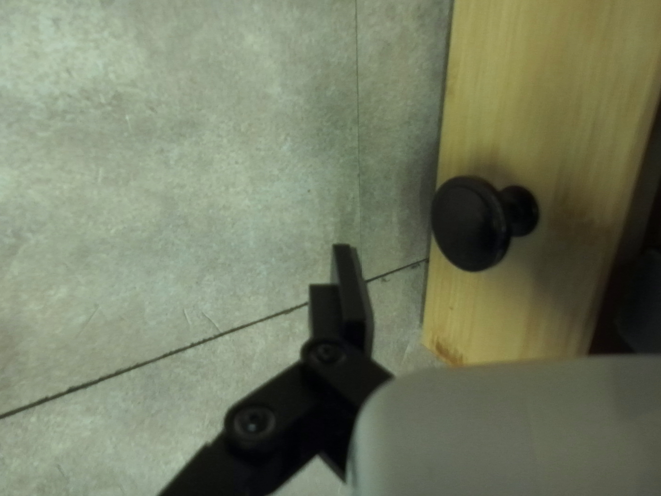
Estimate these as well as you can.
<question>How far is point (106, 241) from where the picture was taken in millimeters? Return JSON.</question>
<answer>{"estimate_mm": 146}</answer>
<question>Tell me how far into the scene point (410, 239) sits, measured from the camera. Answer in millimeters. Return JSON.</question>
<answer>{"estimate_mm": 215}</answer>
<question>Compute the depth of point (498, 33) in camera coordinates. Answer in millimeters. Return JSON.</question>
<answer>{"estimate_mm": 161}</answer>
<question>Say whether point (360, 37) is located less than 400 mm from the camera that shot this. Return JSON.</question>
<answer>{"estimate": true}</answer>
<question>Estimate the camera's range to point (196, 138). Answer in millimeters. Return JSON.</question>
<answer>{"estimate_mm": 149}</answer>
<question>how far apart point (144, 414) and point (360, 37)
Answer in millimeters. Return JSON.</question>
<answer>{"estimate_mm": 154}</answer>
